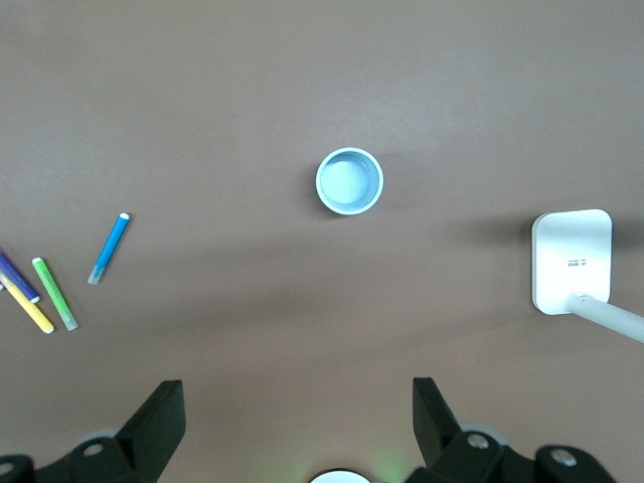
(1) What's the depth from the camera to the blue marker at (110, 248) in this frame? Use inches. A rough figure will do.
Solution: 25 in
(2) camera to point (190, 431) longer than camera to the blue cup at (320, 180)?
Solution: yep
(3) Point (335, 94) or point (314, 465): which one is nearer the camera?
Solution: point (335, 94)
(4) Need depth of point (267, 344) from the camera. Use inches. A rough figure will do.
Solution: 26 in
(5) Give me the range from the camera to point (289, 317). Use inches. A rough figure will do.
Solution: 26 in
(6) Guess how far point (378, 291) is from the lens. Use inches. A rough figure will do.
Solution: 26 in
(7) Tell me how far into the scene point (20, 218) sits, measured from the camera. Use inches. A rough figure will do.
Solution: 25 in
